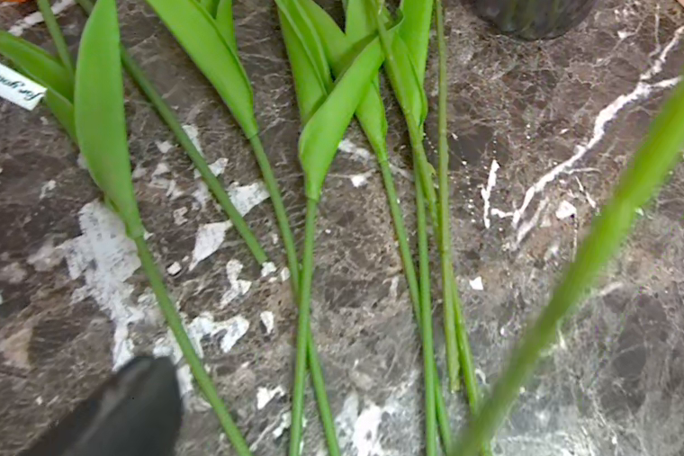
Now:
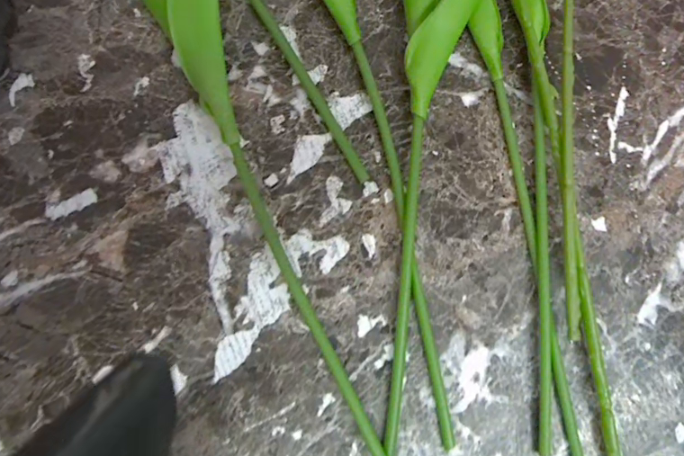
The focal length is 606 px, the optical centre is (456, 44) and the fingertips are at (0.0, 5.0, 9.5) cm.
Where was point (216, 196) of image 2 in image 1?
[120, 288]
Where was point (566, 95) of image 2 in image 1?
[442, 171]
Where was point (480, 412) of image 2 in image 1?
out of view
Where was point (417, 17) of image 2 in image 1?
[308, 110]
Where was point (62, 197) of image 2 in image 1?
out of view
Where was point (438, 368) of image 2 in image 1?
[333, 430]
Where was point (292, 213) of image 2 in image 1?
[194, 298]
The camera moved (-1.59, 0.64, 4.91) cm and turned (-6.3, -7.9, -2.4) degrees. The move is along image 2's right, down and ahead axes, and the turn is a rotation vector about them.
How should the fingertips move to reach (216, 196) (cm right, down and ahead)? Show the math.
Match in image 1: (120, 288)
Lens distortion: small
With the camera's turn undone = (120, 288) rotated by (6.3, 7.9, 2.4) degrees = (224, 190)
Shift in x = 224 - 216 = 8 px, too small to triangulate
Estimated depth ≈ 25.5 cm
Right of the camera ≈ -10.1 cm
Down from the camera ≈ 6.0 cm
From the fingertips = (right, down, depth) - fingertips = (-10.1, 6.0, 25.5) - (0.0, 5.0, 9.5) = (-10.1, 1.0, 16.0) cm
Between the fingers? no
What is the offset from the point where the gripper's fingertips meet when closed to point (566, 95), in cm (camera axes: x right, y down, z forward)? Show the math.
Match in image 1: (442, 171)
Lens distortion: small
With the camera's turn undone = (442, 171) rotated by (6.3, 7.9, 2.4) degrees = (522, 104)
Shift in x = 522 - 566 = -44 px
Pixels from centre = 522 - 456 = 66 px
Depth = (focal length · move right - pixels from centre · move ahead) / shift = (606 · (-1.59) - 66 · 4.91) / (-44) = (-963.54 - 324.06) / (-44) = -1287.6 / (-44) = 29.3 cm
Right of the camera ≈ 5.3 cm
Down from the camera ≈ 2.3 cm
From the fingertips = (right, down, depth) - fingertips = (5.3, 2.3, 29.3) - (0.0, 5.0, 9.5) = (5.3, -2.7, 19.8) cm
Between the fingers? no
